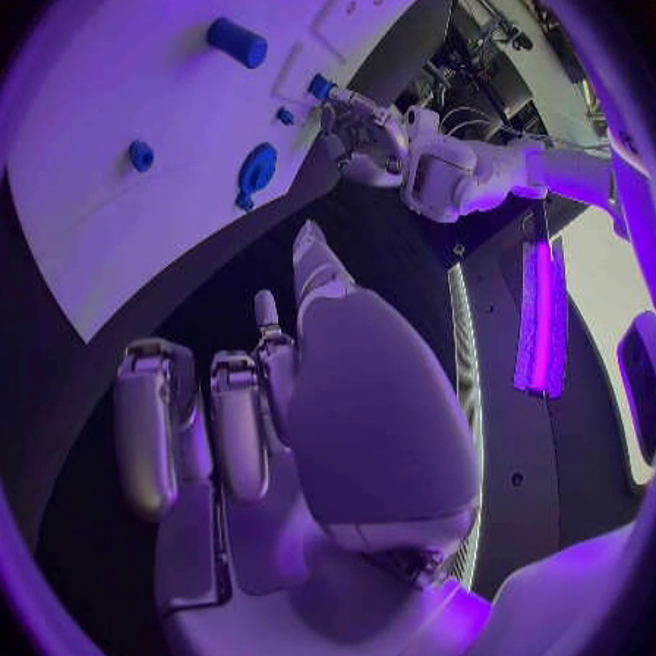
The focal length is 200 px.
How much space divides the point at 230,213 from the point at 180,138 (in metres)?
0.148

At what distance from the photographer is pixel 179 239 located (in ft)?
0.582

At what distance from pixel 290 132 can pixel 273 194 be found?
0.114 meters

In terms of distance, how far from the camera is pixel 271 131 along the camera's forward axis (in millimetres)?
192

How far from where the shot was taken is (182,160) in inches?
4.50

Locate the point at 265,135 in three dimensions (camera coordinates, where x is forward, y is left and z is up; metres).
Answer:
(0.189, 0.073, 0.186)

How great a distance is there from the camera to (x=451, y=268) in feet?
6.976

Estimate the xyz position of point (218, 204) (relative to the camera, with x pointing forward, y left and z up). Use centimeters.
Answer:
(20.6, 13.5, 12.5)

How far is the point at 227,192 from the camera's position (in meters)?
0.206

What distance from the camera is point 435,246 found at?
2088mm

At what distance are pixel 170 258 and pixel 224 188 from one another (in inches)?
3.64

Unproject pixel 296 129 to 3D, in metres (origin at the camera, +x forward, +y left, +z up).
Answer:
(0.231, 0.043, 0.231)

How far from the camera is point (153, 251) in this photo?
0.481 feet

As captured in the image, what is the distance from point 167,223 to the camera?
145 mm

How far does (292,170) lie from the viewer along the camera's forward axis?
322mm
